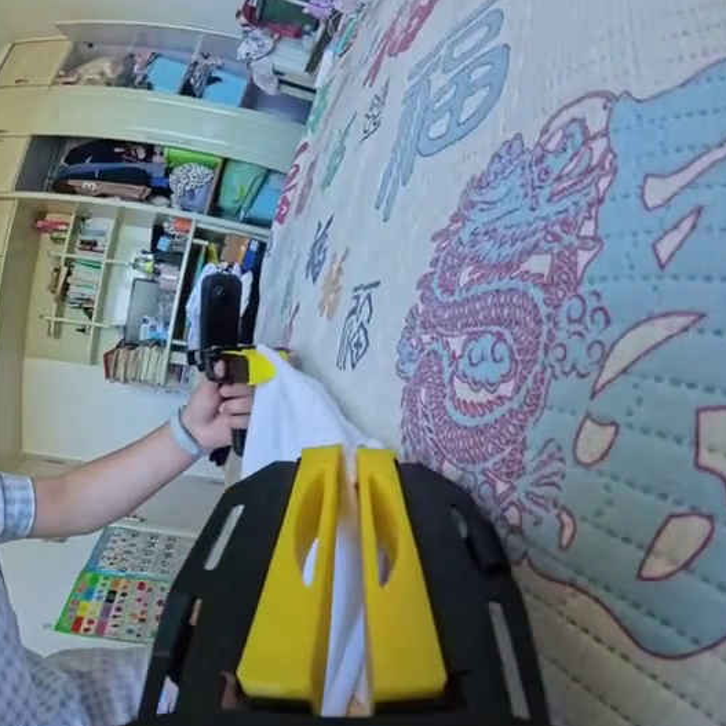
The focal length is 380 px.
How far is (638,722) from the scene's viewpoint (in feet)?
0.156

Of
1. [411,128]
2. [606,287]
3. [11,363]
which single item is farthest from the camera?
[11,363]

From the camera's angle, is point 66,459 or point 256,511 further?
point 66,459

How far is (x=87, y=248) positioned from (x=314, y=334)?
9.290 ft

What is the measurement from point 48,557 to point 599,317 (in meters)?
2.353

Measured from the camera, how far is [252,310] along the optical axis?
0.927m

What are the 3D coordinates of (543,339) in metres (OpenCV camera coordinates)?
(0.055, -0.009, 0.113)

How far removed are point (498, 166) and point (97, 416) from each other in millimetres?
3247

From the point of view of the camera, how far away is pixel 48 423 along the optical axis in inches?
96.70

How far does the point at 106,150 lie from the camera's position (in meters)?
1.972

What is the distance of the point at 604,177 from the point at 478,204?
0.063m

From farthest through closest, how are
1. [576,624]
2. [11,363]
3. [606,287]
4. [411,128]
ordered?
[11,363] > [411,128] > [606,287] > [576,624]

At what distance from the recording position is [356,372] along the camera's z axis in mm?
241

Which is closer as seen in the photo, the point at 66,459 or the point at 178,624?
the point at 178,624

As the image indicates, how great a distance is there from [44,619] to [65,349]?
204.1 cm

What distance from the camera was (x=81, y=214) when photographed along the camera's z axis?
2191 mm

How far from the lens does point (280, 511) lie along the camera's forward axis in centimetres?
8.7

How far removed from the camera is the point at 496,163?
153 mm

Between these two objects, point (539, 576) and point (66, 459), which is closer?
point (539, 576)

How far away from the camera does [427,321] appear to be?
175 mm

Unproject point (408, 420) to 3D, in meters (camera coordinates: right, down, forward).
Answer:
(0.021, 0.025, 0.171)

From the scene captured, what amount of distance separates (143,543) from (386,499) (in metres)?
2.403

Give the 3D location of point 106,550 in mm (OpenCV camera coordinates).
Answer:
(-1453, 976, 1683)
